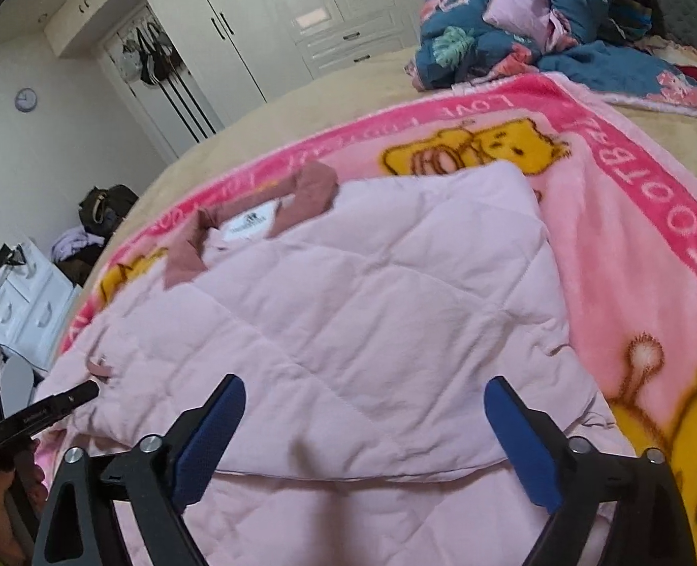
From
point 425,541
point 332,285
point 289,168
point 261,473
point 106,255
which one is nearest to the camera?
point 425,541

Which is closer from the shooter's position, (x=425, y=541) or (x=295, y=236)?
(x=425, y=541)

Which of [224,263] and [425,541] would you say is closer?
[425,541]

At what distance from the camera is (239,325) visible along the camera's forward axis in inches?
7.71

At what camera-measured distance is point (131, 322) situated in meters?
0.274

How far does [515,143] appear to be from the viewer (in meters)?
0.291

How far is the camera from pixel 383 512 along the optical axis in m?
0.114

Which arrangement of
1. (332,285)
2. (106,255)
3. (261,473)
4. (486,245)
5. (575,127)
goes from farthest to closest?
(106,255) > (575,127) > (332,285) > (486,245) > (261,473)

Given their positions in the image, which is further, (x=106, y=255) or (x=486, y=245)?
(x=106, y=255)

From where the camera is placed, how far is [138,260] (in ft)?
1.710

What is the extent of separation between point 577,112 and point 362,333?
43.9cm

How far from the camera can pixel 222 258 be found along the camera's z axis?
33.2 centimetres

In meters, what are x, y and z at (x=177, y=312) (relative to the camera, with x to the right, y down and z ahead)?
(-0.146, 0.024, 0.238)

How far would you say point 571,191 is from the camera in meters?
0.210

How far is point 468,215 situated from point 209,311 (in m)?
0.192

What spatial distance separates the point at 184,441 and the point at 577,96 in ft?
1.893

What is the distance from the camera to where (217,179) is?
0.601 meters

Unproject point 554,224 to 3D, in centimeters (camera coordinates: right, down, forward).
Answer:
(15.7, -4.7, 20.0)

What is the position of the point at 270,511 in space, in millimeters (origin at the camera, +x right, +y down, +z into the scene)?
(-45, 124, 133)

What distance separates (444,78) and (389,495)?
677 mm

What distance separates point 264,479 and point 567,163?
13.96 inches

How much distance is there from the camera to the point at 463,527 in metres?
0.094

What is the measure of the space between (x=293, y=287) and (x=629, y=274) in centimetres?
23.0
